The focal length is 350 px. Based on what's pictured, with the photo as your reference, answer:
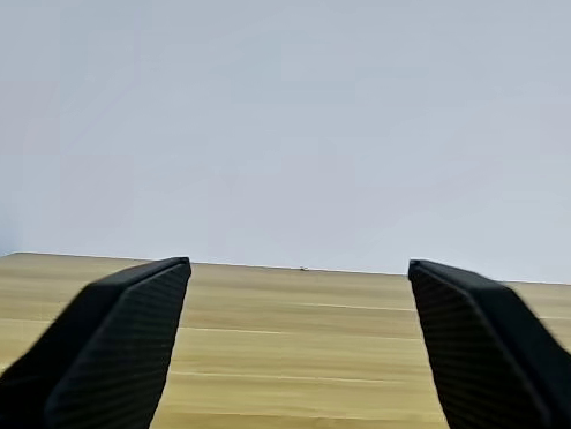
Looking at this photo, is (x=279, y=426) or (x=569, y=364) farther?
(x=279, y=426)

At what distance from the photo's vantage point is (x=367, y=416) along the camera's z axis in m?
0.35

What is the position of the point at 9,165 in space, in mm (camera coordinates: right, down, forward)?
(-578, -102, 741)

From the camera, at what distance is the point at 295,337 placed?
19.92 inches

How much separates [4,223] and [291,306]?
658mm

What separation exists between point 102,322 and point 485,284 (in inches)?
2.90

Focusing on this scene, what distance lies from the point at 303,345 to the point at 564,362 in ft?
1.52

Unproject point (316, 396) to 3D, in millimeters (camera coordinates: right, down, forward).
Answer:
(34, 200, 375)

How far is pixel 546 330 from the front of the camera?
2.35 inches

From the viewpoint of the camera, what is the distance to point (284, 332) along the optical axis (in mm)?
519

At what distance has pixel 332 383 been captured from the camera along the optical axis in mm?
403

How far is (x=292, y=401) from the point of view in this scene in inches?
14.25

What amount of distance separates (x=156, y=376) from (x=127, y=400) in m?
0.01

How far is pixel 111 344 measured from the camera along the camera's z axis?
6.1 cm

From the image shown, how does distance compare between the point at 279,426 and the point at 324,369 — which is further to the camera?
the point at 324,369

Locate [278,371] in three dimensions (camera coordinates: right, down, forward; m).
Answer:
(-0.008, 0.193, 0.417)

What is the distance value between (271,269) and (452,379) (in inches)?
29.98

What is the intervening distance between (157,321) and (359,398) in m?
0.36

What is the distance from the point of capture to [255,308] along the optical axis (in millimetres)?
596

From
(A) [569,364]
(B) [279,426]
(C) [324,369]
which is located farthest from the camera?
(C) [324,369]

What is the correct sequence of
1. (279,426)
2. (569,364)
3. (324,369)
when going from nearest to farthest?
1. (569,364)
2. (279,426)
3. (324,369)

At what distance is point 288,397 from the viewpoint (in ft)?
1.21

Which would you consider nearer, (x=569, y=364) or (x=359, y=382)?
(x=569, y=364)
